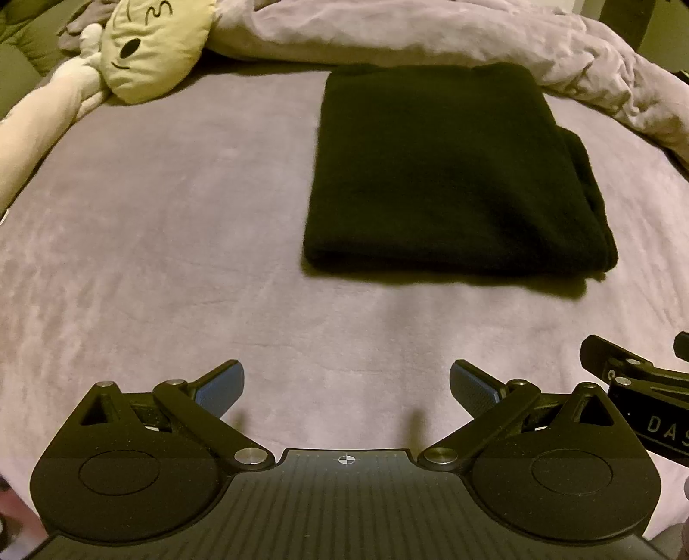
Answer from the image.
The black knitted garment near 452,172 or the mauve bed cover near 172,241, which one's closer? the black knitted garment
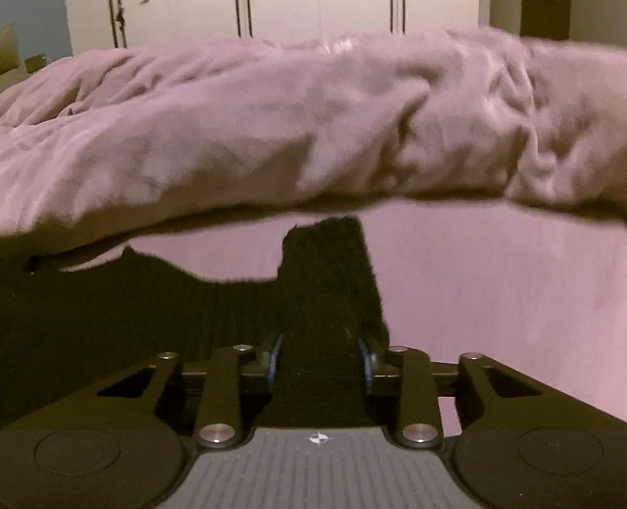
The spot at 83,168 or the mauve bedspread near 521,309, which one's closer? the mauve bedspread near 521,309
